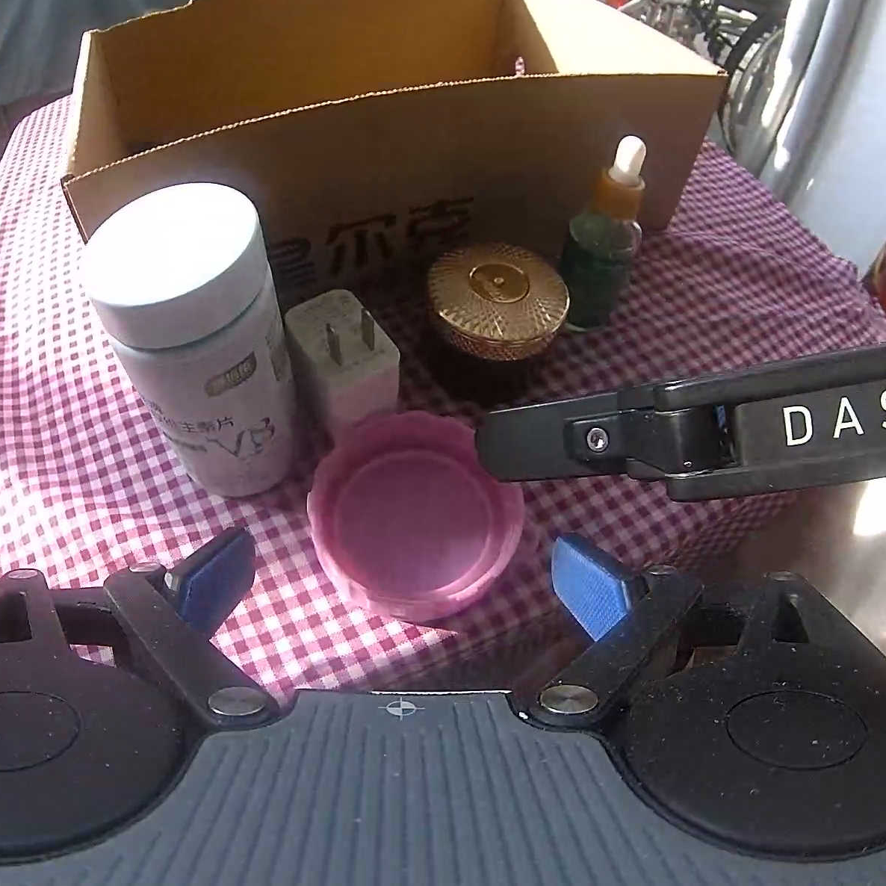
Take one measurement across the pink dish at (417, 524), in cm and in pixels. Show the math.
Physical size ≈ 7.0 cm
Edge pixels: (343, 433), (478, 599)
Apparent size = √((478 - 343)² + (599 - 433)²) = 214 px
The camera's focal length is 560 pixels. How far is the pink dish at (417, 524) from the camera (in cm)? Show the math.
Depth = focal length · physical size / apparent size = 560 · 7.0 / 214 = 18.3 cm
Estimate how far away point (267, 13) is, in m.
0.277
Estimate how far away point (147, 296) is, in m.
0.116
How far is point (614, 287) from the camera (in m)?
0.223
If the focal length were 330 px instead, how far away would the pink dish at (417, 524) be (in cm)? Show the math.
Depth = focal length · physical size / apparent size = 330 · 7.0 / 214 = 10.8 cm
